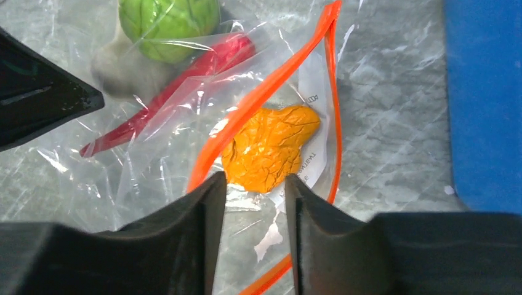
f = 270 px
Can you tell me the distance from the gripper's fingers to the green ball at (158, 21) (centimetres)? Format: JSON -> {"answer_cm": 12}
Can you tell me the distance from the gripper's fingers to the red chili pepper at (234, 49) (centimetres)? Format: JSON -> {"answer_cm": 10}
